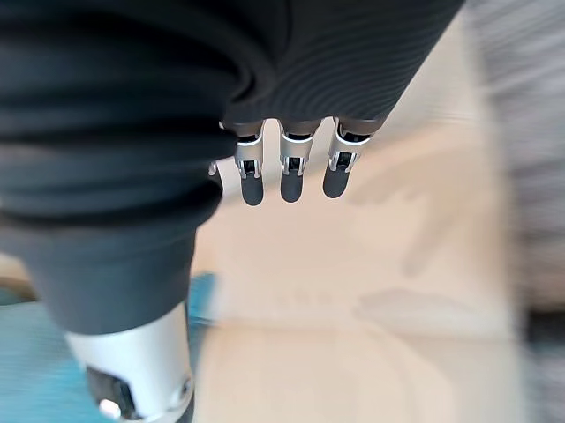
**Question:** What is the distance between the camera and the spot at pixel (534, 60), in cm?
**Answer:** 46.7 cm

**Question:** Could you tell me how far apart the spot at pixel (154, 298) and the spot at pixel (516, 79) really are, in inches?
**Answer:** 27.1 in

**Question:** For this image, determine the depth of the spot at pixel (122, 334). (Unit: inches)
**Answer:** 2.3 in

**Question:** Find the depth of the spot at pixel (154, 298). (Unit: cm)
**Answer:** 6.1 cm

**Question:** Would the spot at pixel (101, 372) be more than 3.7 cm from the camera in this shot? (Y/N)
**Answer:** Y

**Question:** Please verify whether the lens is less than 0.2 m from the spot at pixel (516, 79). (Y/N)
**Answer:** N

